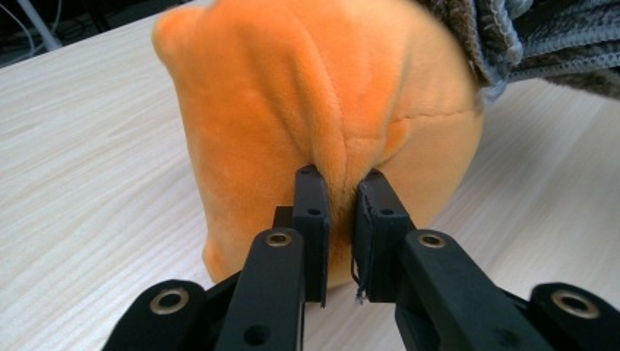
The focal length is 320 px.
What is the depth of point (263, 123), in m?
0.095
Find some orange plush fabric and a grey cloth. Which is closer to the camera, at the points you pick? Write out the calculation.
Orange plush fabric: at (328, 84), depth ≈ 9.9 cm
Grey cloth: at (550, 40), depth ≈ 12.2 cm
Comparison: 9.9 < 12.2
Answer: orange plush fabric
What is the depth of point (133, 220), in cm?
18.8
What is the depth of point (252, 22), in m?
0.086
